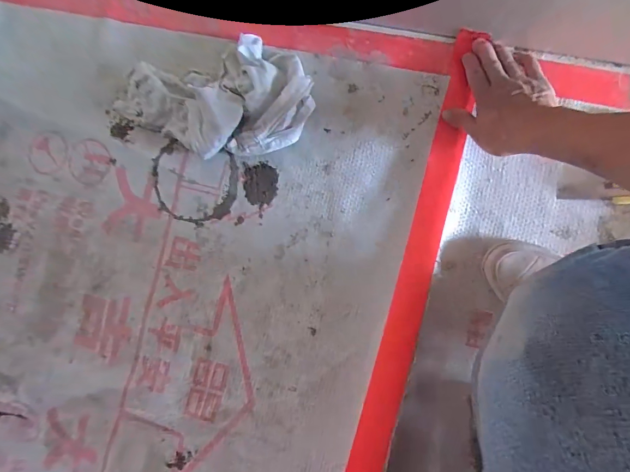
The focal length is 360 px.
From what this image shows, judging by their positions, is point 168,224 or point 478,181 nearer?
point 478,181

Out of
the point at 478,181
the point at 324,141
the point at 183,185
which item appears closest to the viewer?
the point at 478,181

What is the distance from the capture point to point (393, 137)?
455 mm

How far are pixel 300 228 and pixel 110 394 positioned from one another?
365 millimetres

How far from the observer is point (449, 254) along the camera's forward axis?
423mm

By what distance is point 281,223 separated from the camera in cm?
49.1

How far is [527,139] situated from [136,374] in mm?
598

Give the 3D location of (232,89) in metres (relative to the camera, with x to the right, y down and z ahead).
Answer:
(-0.101, -0.183, 0.458)

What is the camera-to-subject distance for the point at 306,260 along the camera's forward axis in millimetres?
481

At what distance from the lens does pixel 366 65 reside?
464 millimetres

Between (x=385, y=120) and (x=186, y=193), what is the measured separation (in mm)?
294

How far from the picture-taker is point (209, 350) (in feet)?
1.68

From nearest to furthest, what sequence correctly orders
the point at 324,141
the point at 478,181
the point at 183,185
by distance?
the point at 478,181 < the point at 324,141 < the point at 183,185

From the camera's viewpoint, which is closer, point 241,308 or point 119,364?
point 241,308

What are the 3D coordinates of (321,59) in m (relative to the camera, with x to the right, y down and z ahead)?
(0.011, -0.240, 0.484)

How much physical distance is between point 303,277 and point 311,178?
13.3 centimetres

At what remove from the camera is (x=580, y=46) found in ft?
1.31

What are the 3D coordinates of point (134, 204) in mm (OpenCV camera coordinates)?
(-257, -46, 545)

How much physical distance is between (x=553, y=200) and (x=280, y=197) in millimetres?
349

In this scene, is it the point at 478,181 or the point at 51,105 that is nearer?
the point at 478,181

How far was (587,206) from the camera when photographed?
0.39 m

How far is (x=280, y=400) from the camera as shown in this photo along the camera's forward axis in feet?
1.61

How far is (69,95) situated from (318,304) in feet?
1.60
